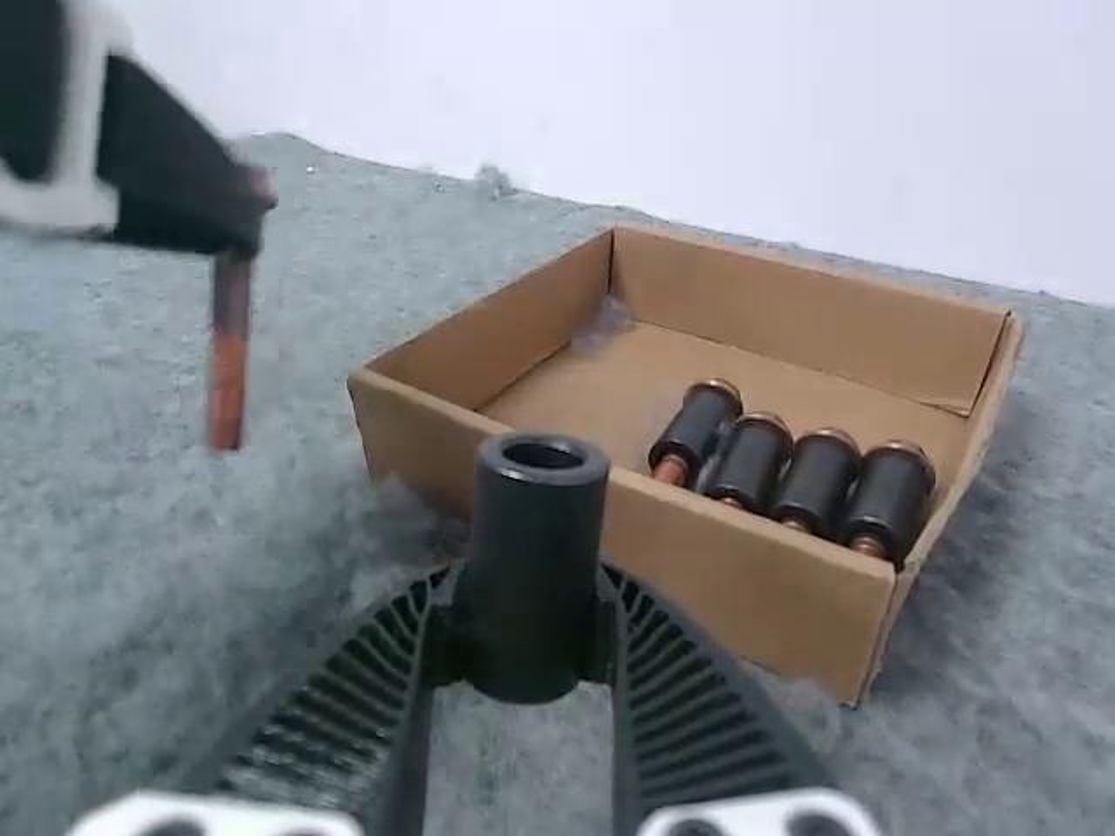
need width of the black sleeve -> about 0.018 meters
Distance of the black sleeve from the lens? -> about 0.099 meters
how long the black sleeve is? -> about 0.036 meters
